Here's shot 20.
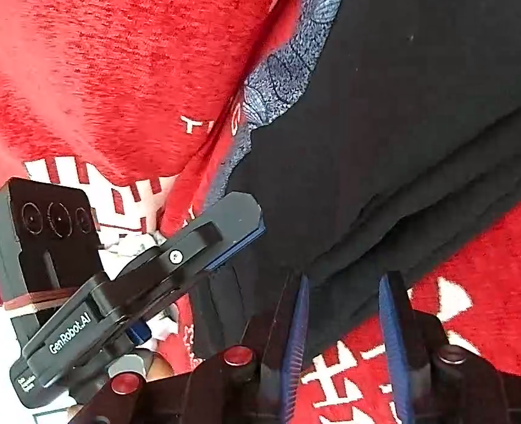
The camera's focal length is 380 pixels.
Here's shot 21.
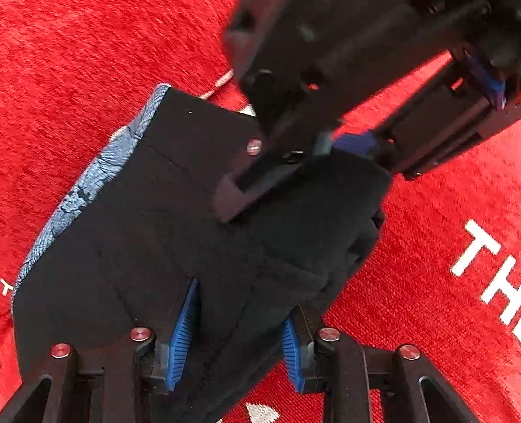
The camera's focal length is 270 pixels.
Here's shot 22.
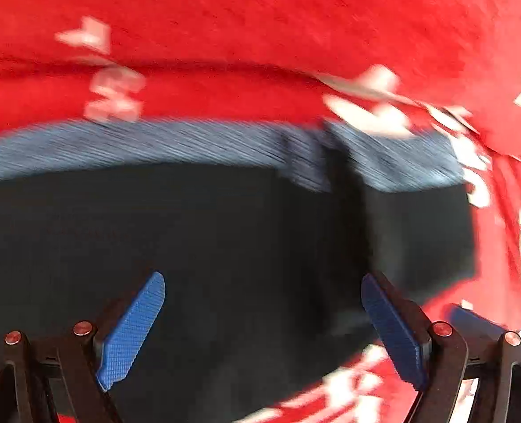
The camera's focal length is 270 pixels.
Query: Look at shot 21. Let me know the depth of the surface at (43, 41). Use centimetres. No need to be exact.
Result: Roughly 13 centimeters
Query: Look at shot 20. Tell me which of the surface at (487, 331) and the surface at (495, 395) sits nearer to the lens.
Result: The surface at (495, 395)
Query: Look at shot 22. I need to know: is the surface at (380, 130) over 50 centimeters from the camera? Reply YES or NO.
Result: NO
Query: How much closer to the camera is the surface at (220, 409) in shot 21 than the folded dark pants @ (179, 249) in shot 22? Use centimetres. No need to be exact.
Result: 6 centimeters
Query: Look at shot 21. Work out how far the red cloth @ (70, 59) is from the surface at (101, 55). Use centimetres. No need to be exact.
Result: Roughly 3 centimeters
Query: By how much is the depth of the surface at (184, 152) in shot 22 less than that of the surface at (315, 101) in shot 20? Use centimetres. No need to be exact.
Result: 6 centimeters
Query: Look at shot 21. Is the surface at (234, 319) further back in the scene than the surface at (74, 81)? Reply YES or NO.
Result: NO
